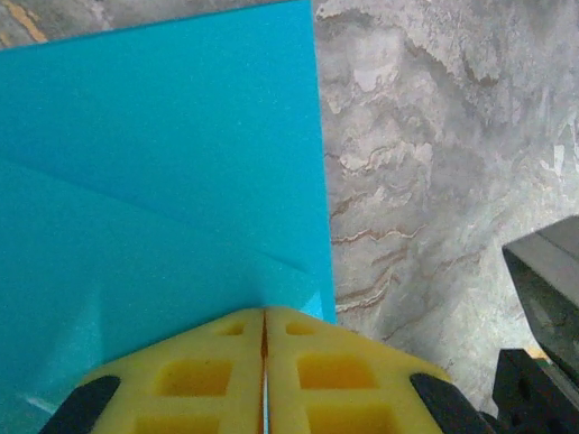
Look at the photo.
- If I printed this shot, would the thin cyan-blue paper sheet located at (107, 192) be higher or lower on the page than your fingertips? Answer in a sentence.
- The thin cyan-blue paper sheet located at (107, 192) is higher in the shot.
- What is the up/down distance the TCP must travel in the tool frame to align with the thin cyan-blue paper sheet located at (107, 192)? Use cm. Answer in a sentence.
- Measured in the wrist cam image, the thin cyan-blue paper sheet's vertical distance from the end effector's aim line is 4.0 cm up.
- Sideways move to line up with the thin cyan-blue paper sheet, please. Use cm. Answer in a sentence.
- The side-to-side move that centers the gripper on the thin cyan-blue paper sheet is 2.3 cm to the left.
